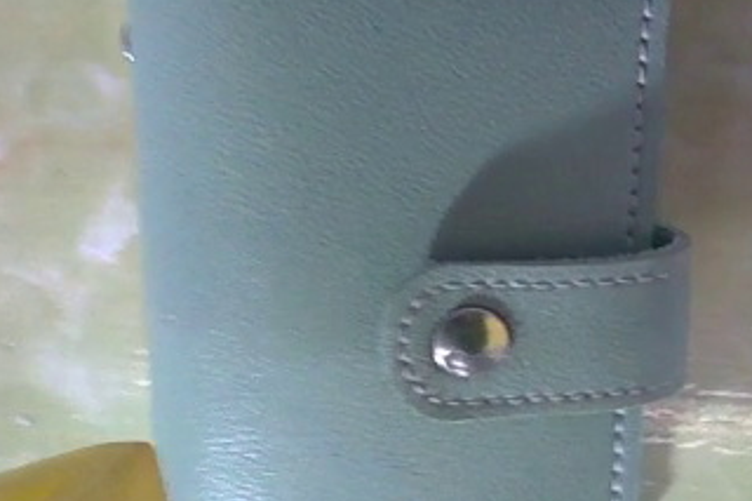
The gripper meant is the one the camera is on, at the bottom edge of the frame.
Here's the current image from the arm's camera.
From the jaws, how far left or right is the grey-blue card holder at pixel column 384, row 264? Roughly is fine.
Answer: 15 millimetres left
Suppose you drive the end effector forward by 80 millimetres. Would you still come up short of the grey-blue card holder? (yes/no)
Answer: no
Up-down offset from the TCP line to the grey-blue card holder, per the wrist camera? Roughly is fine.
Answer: 4 millimetres up
